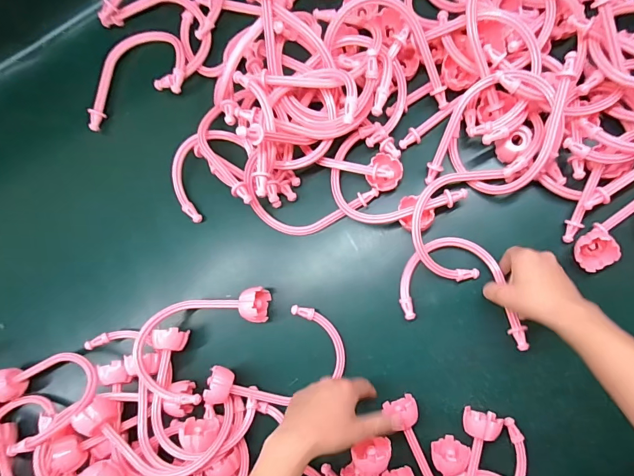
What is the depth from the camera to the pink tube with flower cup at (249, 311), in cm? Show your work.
Edges: (147, 389), (261, 287)
True size across the view: about 21.7 cm
Apparent size = sqrt((261 - 147)^2 + (389 - 287)^2) = 153 px
Focal length: about 390 px
Depth = focal length * true size / apparent size = 390 * 21.7 / 153 = 55.3 cm
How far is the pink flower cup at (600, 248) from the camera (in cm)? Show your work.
Edges: (578, 264), (613, 236)
True size across the view: about 5.7 cm
Apparent size = sqrt((613 - 578)^2 + (264 - 236)^2) = 45 px
Depth = focal length * true size / apparent size = 390 * 5.7 / 45 = 49.4 cm
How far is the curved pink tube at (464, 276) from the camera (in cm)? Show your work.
Edges: (400, 291), (526, 326)
True size across the view: about 17.2 cm
Apparent size = sqrt((526 - 400)^2 + (326 - 291)^2) = 131 px
Depth = focal length * true size / apparent size = 390 * 17.2 / 131 = 51.2 cm
